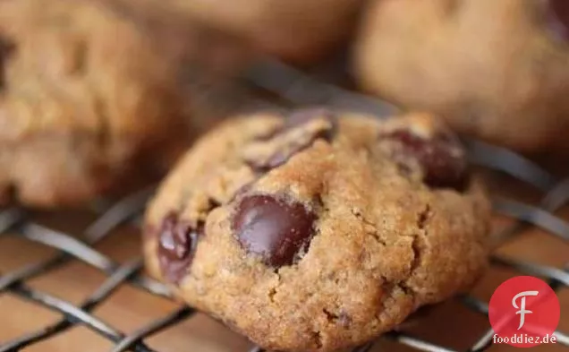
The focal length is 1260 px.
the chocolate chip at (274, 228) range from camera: 0.154m
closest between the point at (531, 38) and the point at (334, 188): the point at (334, 188)
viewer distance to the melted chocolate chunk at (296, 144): 0.167m
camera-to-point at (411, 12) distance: 0.209m
